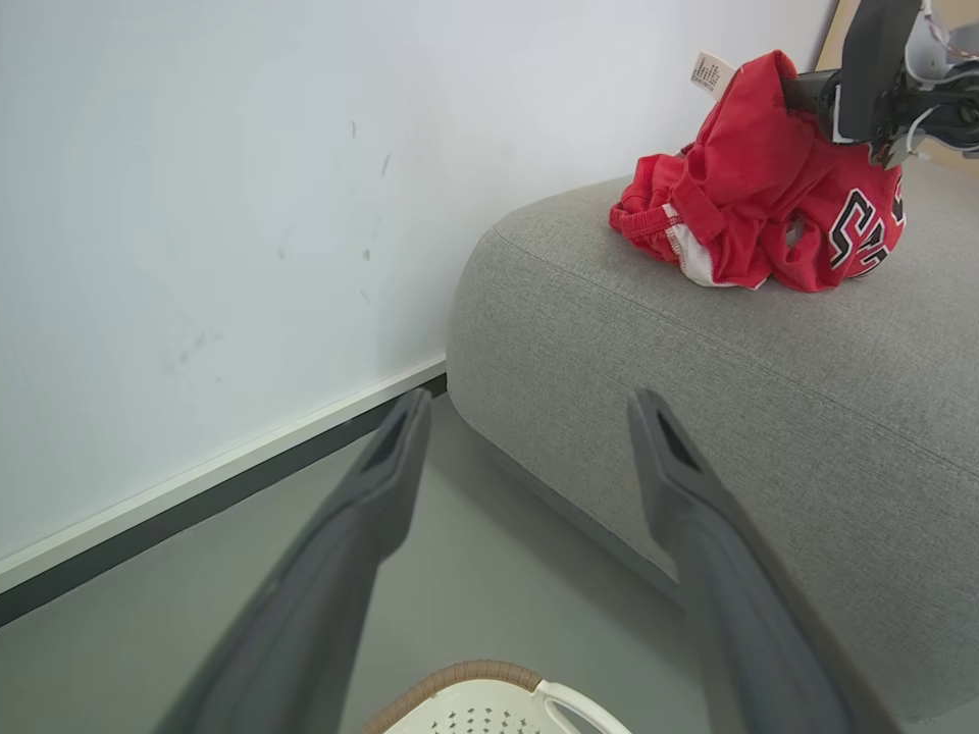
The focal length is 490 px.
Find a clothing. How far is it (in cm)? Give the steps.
Pixel: (750, 194)
Edge pixels: (696, 139), (842, 280)
Apparent span = sqrt((842 - 696)**2 + (280 - 139)**2) = 203 px
Real span ~ 15.4 cm
Distance from the camera = focal length * real span / apparent span = 490 * 15.4 / 203 = 37.2 cm
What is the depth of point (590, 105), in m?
0.695
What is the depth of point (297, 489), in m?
0.586
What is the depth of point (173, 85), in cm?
34.3
